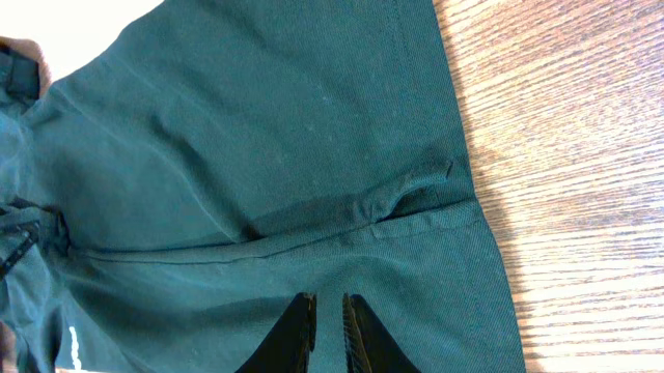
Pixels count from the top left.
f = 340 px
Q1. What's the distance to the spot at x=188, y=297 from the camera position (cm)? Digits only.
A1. 26.6

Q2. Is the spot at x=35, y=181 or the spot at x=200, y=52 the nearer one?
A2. spot at x=200, y=52

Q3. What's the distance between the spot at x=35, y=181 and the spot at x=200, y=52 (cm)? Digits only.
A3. 29.6

